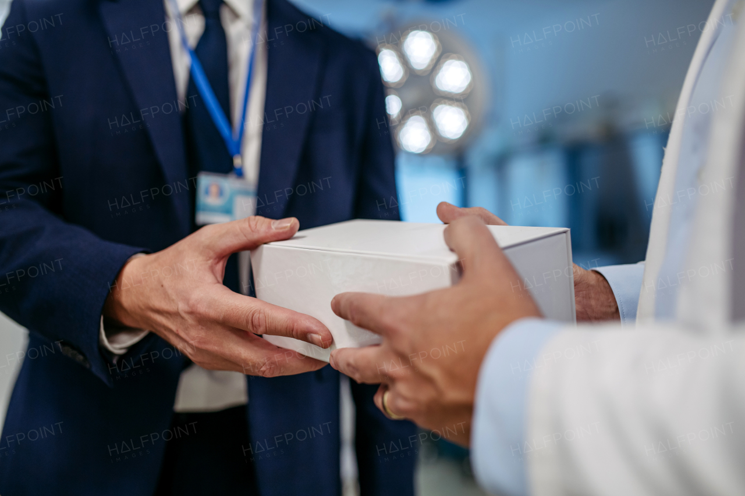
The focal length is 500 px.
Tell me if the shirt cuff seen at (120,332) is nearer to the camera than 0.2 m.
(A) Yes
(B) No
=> (B) No
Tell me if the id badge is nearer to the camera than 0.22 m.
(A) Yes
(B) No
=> (B) No
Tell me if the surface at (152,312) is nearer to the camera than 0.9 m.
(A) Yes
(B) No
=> (A) Yes
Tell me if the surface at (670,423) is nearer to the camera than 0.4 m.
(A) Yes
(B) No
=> (A) Yes
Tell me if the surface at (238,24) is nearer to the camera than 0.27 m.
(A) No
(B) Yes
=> (A) No
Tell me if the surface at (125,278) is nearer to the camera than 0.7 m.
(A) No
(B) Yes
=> (B) Yes
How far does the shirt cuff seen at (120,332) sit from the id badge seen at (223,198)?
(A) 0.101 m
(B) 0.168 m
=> (B) 0.168 m
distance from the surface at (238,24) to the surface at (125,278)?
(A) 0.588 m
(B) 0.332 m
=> (B) 0.332 m
